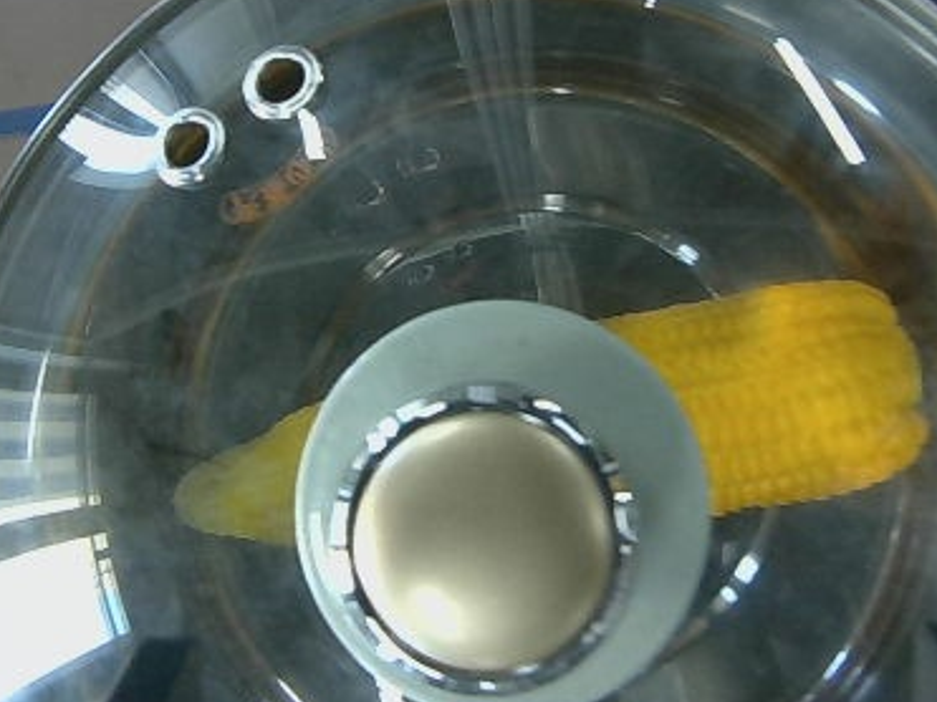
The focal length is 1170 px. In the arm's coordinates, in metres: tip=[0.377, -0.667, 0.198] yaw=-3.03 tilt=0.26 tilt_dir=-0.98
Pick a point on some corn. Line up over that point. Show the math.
Corn: pixel (796, 382)
Going straight down, the gripper lands at: (553, 648)
Gap right in the image: about 0.048 m
Gap up in the image: about 0.035 m
Image right, in the arm's axes = (cos(yaw), sin(yaw)) = (cos(-3.03), sin(-3.03)) = (-0.994, -0.111)
Image up, in the arm's axes = (-sin(yaw), cos(yaw)) = (0.111, -0.994)
Move = gap right * image right + gap up * image up = 0.048 * (-0.994, -0.111) + 0.035 * (0.111, -0.994) = (-0.044, -0.040) m
Target = tip + move = (0.377, -0.667) + (-0.044, -0.040) = (0.333, -0.707) m
Distance to move = sqrt((-0.044)^2 + (-0.040)^2) = 0.059 m
Already lined up (within 0.02 m)? 0.059 >= 0.02, so no
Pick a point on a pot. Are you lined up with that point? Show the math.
Pot: pixel (503, 61)
Going straight down, the gripper lands at: (553, 648)
Gap right in the image: about -0.012 m
Gap up in the image: about 0.108 m
Image right, in the arm's axes = (cos(yaw), sin(yaw)) = (cos(-3.03), sin(-3.03)) = (-0.994, -0.111)
Image up, in the arm's axes = (-sin(yaw), cos(yaw)) = (0.111, -0.994)
Move = gap right * image right + gap up * image up = -0.012 * (-0.994, -0.111) + 0.108 * (0.111, -0.994) = (0.024, -0.106) m
Target = tip + move = (0.377, -0.667) + (0.024, -0.106) = (0.401, -0.773) m
Distance to move = sqrt(0.024^2 + (-0.106)^2) = 0.109 m
Lined up (within 0.02 m)? 0.109 >= 0.02, so no
